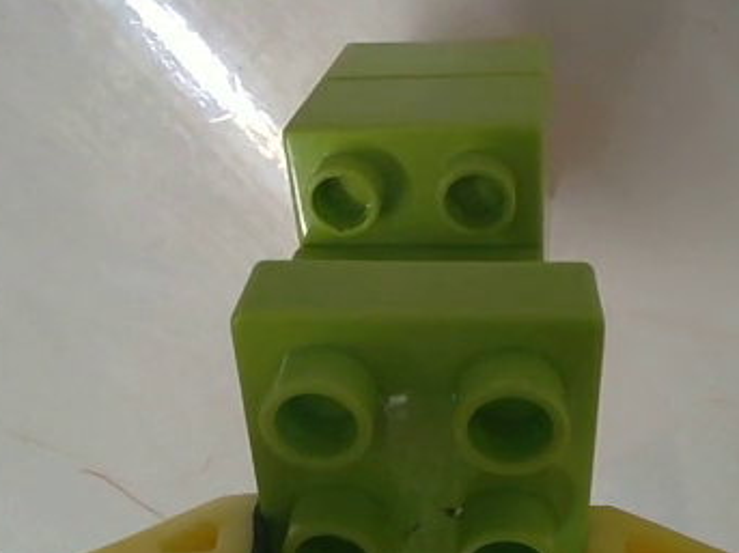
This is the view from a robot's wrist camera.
is pixel column 106, row 87 nearer to camera compared to pixel column 429, row 147
(Y/N) Answer: N
is pixel column 102, row 166 nearer to camera compared to pixel column 304, row 491
(Y/N) Answer: N
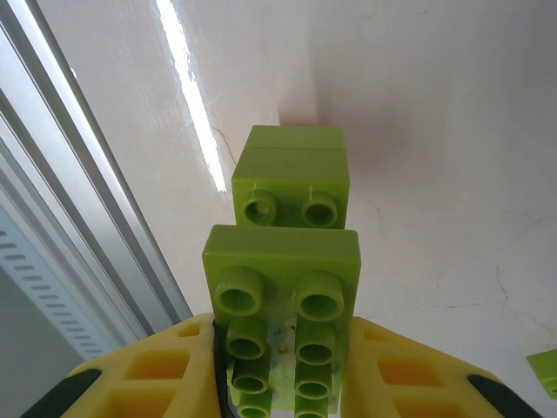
is pixel column 486, row 250 nearer to camera compared to pixel column 174, row 347
(Y/N) Answer: N
is pixel column 348, row 55 nearer to camera compared to pixel column 238, row 337
(Y/N) Answer: N
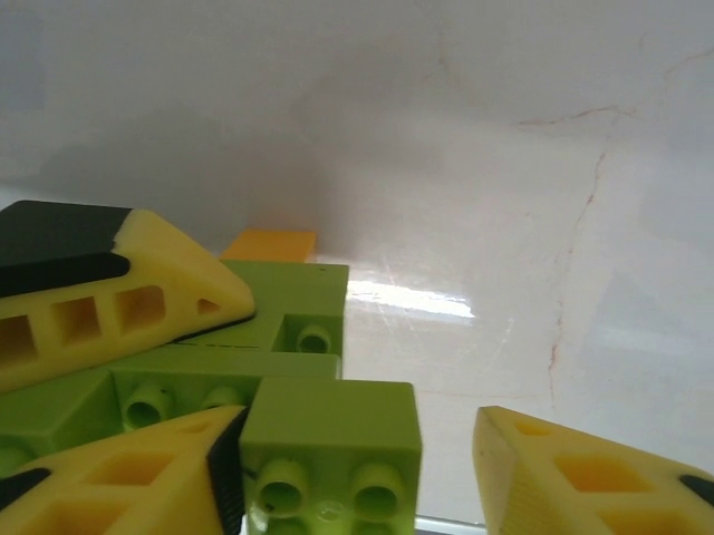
is pixel column 391, row 415 nearer to camera compared to pixel column 99, row 83
(Y/N) Answer: Y
is pixel column 635, row 475 nearer to camera compared to pixel column 418, row 271
(Y/N) Answer: Y
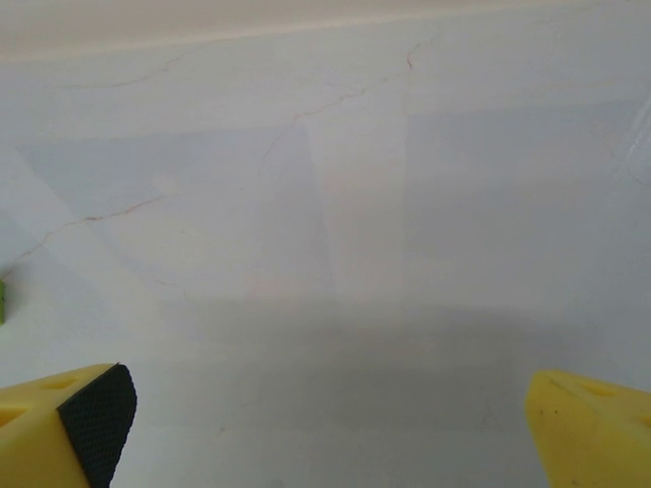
is pixel column 38, row 219 nearer to camera compared to pixel column 554, row 405
(Y/N) Answer: N
